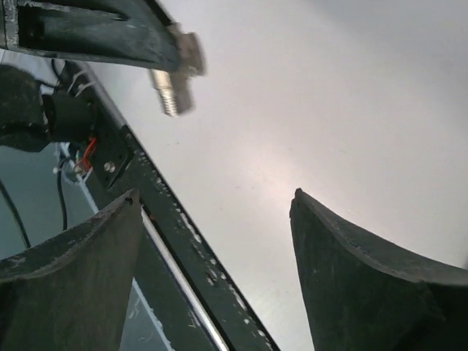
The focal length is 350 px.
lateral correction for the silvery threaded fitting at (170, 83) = left
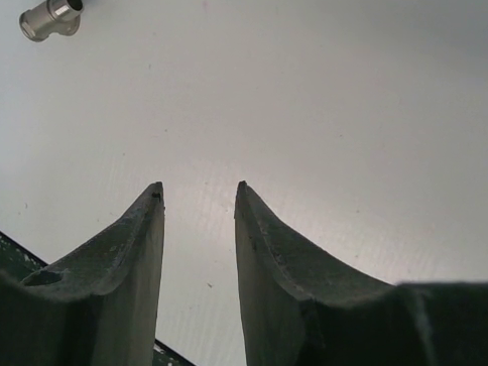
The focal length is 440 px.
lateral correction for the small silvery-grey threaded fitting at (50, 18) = left
